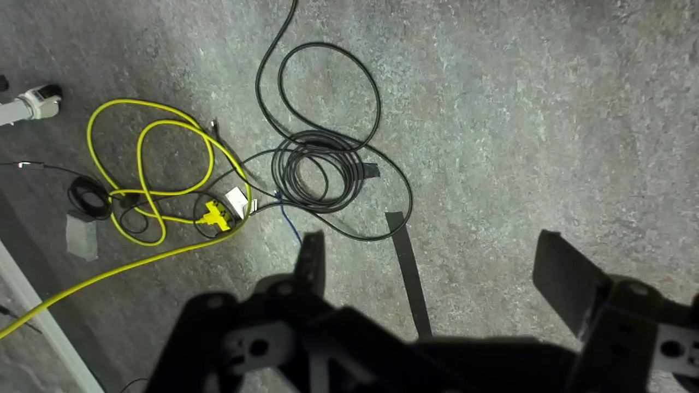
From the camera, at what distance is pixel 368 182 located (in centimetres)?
107.6

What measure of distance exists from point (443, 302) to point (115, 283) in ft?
4.167

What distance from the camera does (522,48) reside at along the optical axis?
828mm

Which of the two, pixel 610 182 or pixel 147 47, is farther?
pixel 147 47

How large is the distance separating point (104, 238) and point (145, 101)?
62.5 cm

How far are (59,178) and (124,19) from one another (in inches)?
26.66

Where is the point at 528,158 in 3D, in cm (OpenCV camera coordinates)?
(40.8, -9.0, 92.4)

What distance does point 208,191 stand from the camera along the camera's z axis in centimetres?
123.4

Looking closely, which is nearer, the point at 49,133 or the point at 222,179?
the point at 222,179

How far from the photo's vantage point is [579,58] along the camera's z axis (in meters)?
0.807

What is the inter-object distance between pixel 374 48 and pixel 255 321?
2.916 ft

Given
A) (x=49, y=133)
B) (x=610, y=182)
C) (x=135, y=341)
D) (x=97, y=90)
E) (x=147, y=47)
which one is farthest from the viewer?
(x=135, y=341)

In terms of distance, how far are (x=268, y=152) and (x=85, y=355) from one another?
1598 millimetres

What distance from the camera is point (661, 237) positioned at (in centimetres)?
91.8

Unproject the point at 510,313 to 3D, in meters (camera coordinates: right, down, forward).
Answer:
(0.451, 0.330, 1.136)

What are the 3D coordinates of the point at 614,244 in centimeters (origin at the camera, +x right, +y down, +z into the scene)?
(62.6, 11.2, 95.6)

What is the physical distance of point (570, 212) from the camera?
951 millimetres

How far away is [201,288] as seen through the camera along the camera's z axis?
4.784 feet

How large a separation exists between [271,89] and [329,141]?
0.197 m

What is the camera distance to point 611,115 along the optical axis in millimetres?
837

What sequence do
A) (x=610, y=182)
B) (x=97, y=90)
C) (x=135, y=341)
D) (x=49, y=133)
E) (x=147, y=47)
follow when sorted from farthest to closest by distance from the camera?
1. (x=135, y=341)
2. (x=49, y=133)
3. (x=97, y=90)
4. (x=147, y=47)
5. (x=610, y=182)

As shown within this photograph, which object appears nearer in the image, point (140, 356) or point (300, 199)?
point (300, 199)

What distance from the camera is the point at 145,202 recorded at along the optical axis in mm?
1324
